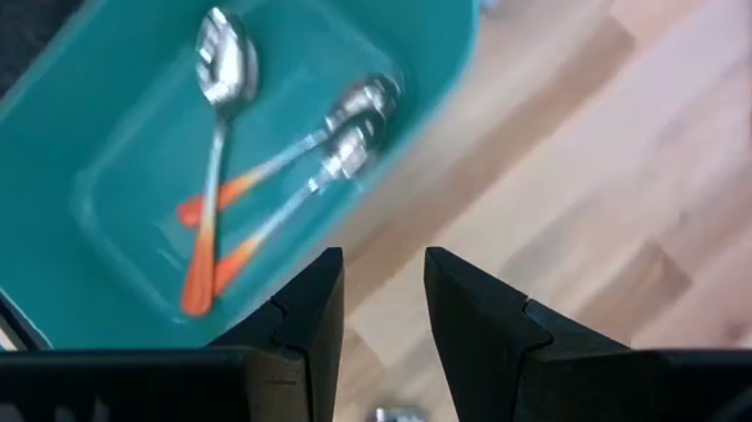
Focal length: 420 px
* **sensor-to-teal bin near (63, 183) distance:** 284 mm
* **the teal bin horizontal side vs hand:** left
